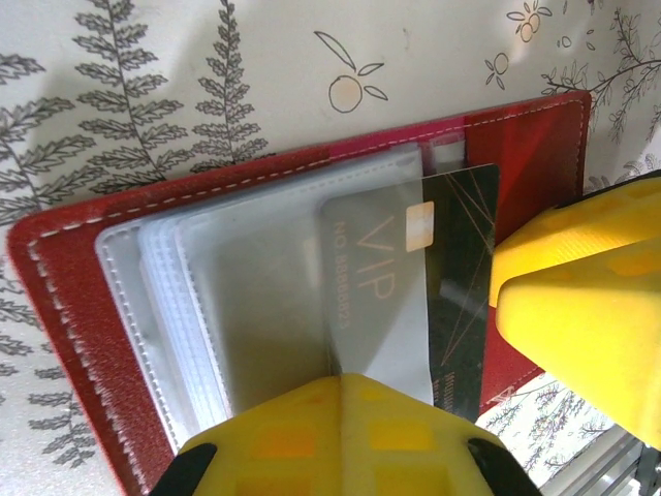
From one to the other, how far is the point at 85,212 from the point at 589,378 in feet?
0.340

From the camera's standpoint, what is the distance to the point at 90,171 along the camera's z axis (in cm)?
6.7

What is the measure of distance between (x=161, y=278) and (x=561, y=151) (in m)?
0.129

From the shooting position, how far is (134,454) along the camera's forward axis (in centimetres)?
8.3

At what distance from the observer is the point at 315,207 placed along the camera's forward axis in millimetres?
80

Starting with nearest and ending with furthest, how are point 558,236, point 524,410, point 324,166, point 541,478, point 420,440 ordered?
point 420,440, point 324,166, point 558,236, point 524,410, point 541,478

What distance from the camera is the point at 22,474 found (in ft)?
0.245

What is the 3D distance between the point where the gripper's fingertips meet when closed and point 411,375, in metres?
0.023

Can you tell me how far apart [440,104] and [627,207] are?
0.196 feet

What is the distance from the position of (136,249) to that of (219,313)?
0.060 feet

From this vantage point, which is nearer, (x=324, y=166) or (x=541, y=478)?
(x=324, y=166)

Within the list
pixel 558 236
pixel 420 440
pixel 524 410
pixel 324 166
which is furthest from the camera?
pixel 524 410

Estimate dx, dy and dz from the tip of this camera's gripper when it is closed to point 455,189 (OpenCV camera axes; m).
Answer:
(0.028, -0.049, 0.004)

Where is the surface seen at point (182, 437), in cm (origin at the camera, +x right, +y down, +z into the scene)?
(-3.2, 4.0, 8.5)

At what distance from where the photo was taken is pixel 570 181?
141 mm

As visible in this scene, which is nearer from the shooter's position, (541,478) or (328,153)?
(328,153)

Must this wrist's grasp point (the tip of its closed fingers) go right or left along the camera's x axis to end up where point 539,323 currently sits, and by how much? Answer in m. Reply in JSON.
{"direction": "right", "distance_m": 0.045}

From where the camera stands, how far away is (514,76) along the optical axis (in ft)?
0.379

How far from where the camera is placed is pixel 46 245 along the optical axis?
0.214 ft

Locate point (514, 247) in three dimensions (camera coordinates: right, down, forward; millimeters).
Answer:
(54, 0, 119)

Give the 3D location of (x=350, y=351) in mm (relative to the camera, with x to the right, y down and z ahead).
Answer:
(4, 24, 94)

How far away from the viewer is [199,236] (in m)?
0.069

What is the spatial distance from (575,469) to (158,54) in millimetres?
290

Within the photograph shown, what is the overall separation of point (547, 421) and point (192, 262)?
0.645ft

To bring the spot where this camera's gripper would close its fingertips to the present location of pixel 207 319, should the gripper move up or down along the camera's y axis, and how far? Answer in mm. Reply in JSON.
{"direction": "up", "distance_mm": 21}

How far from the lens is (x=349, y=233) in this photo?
0.085 m

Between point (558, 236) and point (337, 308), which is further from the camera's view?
point (558, 236)
